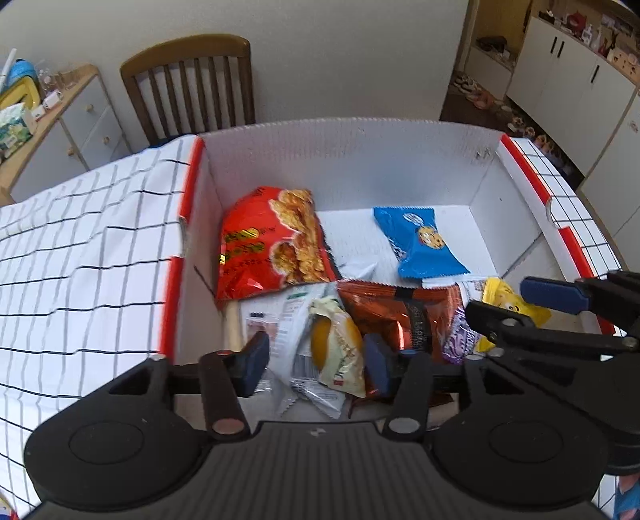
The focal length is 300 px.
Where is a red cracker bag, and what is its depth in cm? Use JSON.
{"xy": [272, 239], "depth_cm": 21.7}
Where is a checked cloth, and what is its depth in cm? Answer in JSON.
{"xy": [80, 248], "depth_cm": 28.2}
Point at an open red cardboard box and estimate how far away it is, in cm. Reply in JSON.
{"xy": [352, 159], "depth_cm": 25.4}
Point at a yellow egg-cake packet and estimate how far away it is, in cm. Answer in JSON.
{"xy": [340, 352], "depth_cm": 17.7}
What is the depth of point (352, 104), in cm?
102.8
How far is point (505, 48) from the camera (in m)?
1.646
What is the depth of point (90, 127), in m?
0.640
